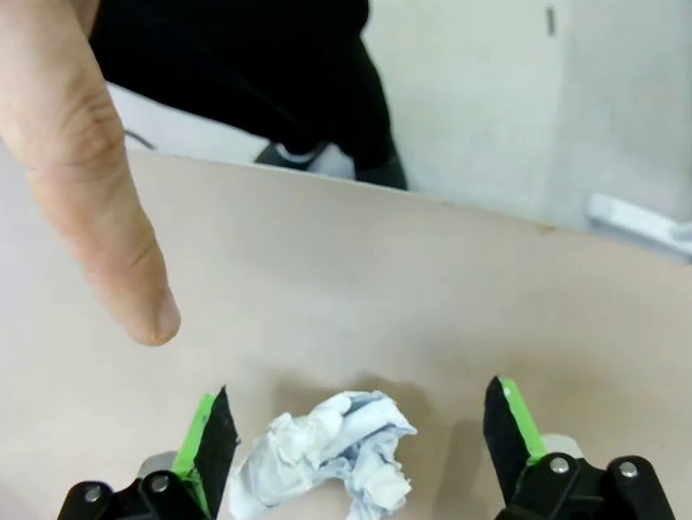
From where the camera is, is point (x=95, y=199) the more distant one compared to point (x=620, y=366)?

no

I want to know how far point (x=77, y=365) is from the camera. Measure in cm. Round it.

I'd estimate 19 cm.

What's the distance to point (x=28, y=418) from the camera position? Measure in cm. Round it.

20 cm from the camera.

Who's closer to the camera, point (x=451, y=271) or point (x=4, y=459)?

That would be point (x=451, y=271).

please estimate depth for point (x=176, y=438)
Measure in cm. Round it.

Point (x=176, y=438) sits about 18 cm away.

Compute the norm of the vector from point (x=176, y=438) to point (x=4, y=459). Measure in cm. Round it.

14 cm or so.

